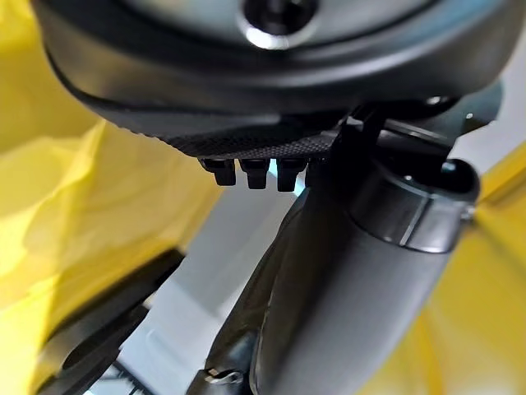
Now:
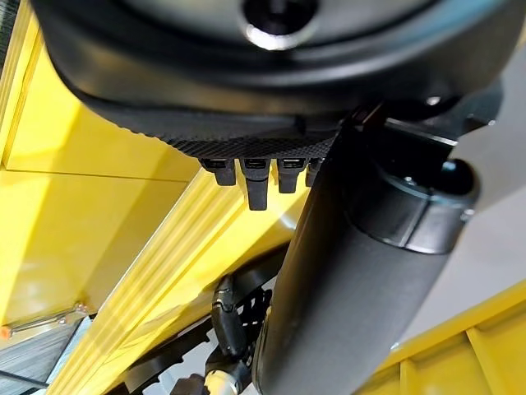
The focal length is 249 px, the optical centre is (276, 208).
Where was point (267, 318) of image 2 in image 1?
on the gripper
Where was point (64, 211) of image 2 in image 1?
out of view
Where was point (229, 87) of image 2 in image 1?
on the gripper
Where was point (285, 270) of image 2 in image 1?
on the gripper
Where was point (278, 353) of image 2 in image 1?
on the gripper
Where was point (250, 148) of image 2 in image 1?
on the gripper
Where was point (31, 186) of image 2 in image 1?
out of view
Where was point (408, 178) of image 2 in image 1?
on the gripper
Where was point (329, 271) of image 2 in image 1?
on the gripper
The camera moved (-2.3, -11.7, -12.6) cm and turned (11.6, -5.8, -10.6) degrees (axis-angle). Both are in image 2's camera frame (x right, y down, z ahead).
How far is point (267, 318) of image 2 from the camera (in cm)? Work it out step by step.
Match in image 1: it moves with the camera, so can't triangulate
Depth by eye ≈ 10.5 cm
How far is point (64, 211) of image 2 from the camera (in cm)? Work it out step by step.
Match in image 1: out of view, so can't triangulate
Depth by eye ≈ 63.5 cm
